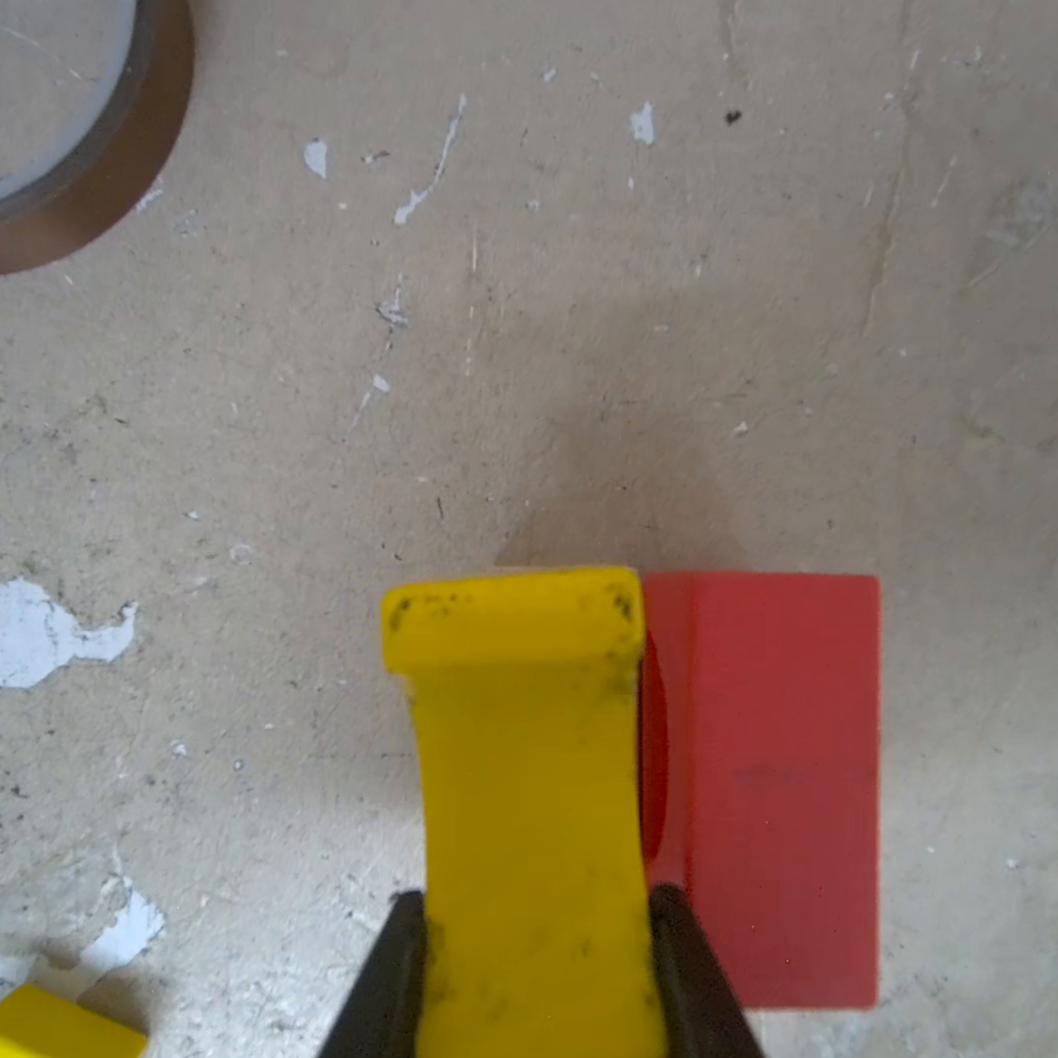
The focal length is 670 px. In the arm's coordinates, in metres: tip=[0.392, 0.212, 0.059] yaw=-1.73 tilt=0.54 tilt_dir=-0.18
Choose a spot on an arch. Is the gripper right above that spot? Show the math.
Arch: at (529, 784)
Going straight down, the gripper lands at: (519, 934)
Gap right in the image ≈ 0.001 m
Gap up in the image ≈ 0.023 m
Image right, in the arm's axes = (cos(yaw), sin(yaw)) = (cos(-1.73), sin(-1.73)) = (-0.159, -0.987)
Image up, in the arm's axes = (-sin(yaw), cos(yaw)) = (0.987, -0.159)
Move = gap right * image right + gap up * image up = 0.001 * (-0.159, -0.987) + 0.023 * (0.987, -0.159) = (0.023, -0.005) m
New position = tip + move = (0.392, 0.212) + (0.023, -0.005) = (0.415, 0.207) m
Length of the move = sqrt(0.023^2 + (-0.005)^2) = 0.024 m
Lined up (within 0.02 m)? 0.024 >= 0.02, so no
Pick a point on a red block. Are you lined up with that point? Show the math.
Red block: at (780, 784)
Going straight down, the gripper lands at: (519, 934)
Gap right in the image ≈ 0.037 m
Gap up in the image ≈ 0.020 m
Image right, in the arm's axes = (cos(yaw), sin(yaw)) = (cos(-1.73), sin(-1.73)) = (-0.159, -0.987)
Image up, in the arm's axes = (-sin(yaw), cos(yaw)) = (0.987, -0.159)
Move = gap right * image right + gap up * image up = 0.037 * (-0.159, -0.987) + 0.020 * (0.987, -0.159) = (0.014, -0.040) m
New position = tip + move = (0.392, 0.212) + (0.014, -0.040) = (0.406, 0.172) m
Length of the move = sqrt(0.014^2 + (-0.040)^2) = 0.042 m
Lined up (within 0.02 m)? 0.042 >= 0.02, so no
